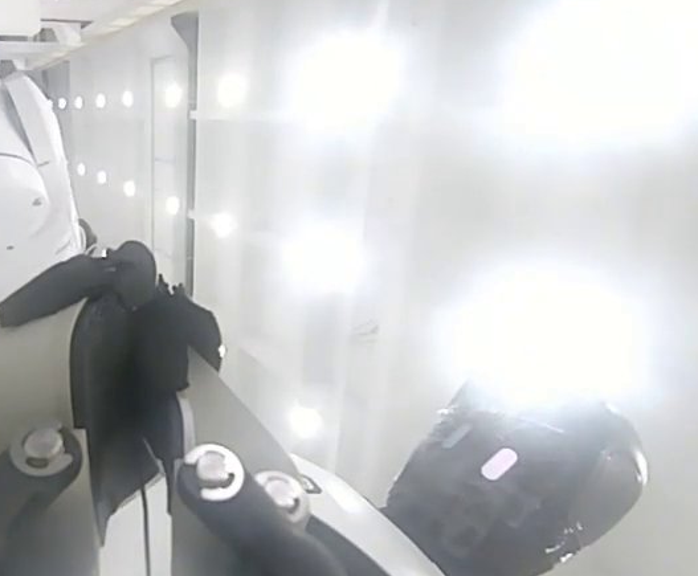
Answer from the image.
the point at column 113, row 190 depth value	645.3 centimetres
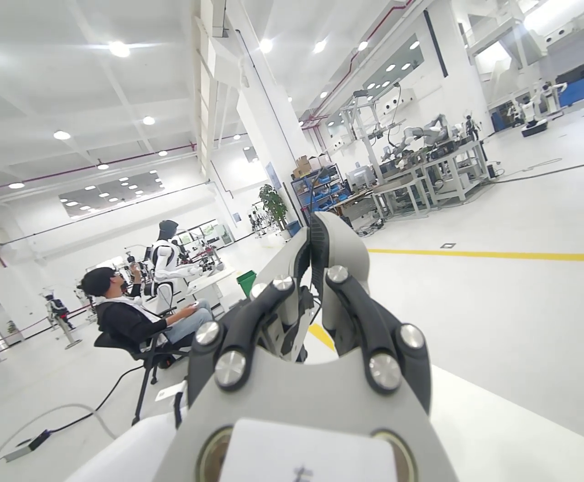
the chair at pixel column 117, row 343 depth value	156.4 centimetres
